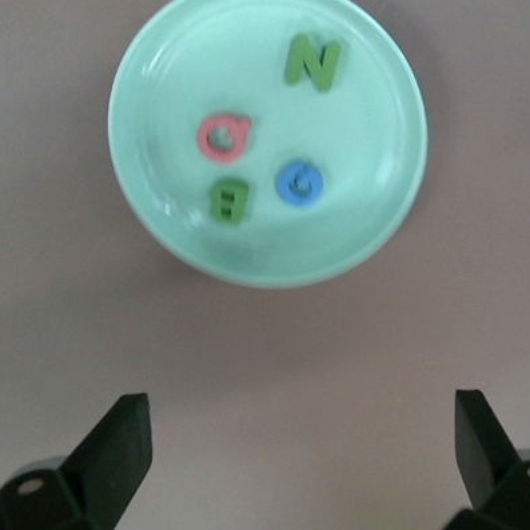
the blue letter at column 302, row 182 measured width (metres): 0.03
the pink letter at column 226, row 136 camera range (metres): 0.34
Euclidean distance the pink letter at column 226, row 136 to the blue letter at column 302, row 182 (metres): 0.06
